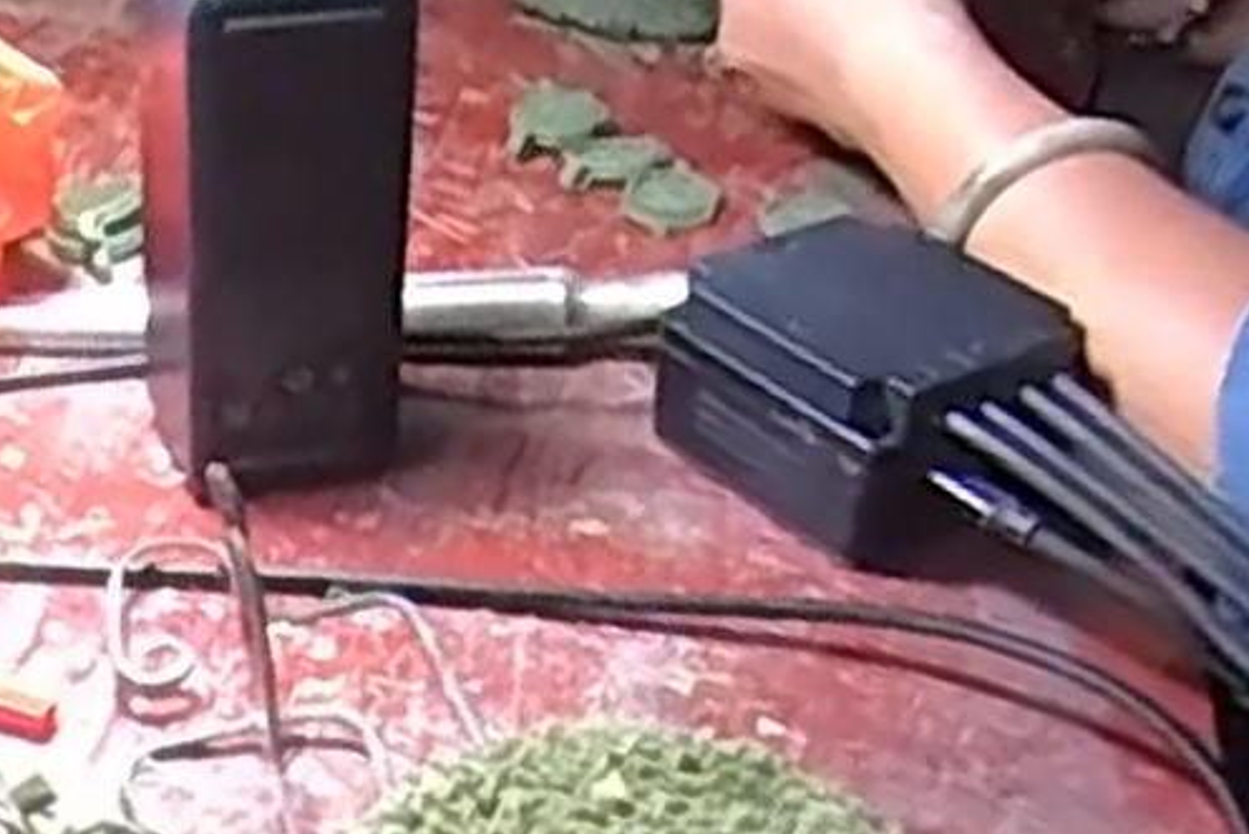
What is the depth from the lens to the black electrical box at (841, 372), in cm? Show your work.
Edges: (658, 350), (934, 541)
Real span across the line of sight ≈ 8.4 cm
Apparent span = sqrt((934 - 658)^2 + (541 - 350)^2) = 336 px
Focal length ≈ 1970 px
Depth = focal length * real span / apparent span = 1970 * 8.4 / 336 = 49.2 cm
